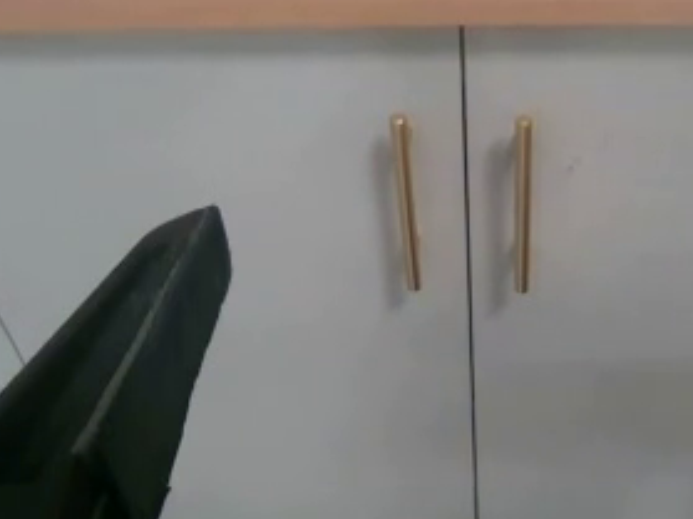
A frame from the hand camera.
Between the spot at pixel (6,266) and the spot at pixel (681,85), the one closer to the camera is the spot at pixel (681,85).
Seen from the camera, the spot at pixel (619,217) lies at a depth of 583 mm.
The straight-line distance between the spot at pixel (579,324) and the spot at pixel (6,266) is 465 mm.
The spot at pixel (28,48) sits 563 mm from the camera.
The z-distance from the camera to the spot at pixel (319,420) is 789 mm.
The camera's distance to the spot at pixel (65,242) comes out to 672 mm.
